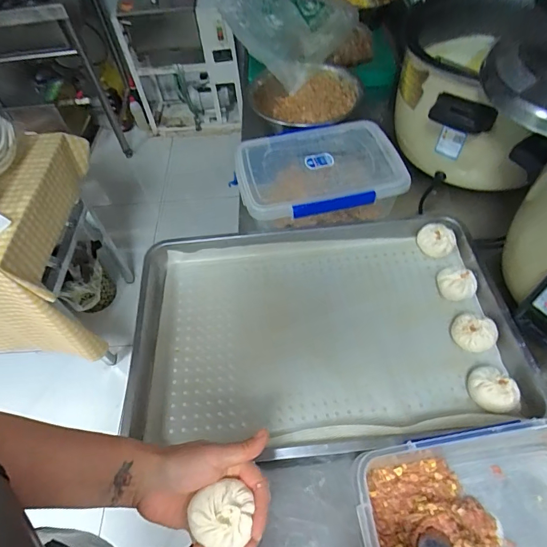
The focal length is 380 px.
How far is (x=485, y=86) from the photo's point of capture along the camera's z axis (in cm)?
61.1

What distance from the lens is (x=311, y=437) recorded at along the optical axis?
52.3 cm

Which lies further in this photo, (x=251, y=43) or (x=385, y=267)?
(x=251, y=43)

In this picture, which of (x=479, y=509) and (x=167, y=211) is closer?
(x=479, y=509)

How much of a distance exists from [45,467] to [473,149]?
785 millimetres

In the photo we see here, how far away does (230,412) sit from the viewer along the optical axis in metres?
0.571

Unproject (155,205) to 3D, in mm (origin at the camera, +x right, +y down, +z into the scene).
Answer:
(-669, -387, 2184)

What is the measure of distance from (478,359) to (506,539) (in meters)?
0.234

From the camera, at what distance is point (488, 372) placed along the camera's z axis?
0.549 metres

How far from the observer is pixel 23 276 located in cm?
97.5

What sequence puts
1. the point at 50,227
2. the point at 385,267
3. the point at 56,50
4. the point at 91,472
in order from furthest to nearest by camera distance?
the point at 56,50 > the point at 50,227 > the point at 385,267 > the point at 91,472

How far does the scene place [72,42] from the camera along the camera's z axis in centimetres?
176.7

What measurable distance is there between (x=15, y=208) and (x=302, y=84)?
80.3 centimetres

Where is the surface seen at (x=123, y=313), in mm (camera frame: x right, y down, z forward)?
(-648, 172, 1663)

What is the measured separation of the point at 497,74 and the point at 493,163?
164 mm

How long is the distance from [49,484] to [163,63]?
7.004 ft

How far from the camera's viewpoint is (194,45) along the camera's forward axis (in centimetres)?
191.7

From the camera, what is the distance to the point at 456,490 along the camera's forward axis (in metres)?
0.485

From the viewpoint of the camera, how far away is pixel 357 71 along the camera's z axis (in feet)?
3.382

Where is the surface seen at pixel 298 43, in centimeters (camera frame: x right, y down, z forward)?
(6.3, -58.3, 97.5)

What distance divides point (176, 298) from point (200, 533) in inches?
16.22

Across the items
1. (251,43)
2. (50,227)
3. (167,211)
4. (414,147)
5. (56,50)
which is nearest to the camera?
(414,147)

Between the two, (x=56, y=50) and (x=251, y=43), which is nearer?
(x=251, y=43)
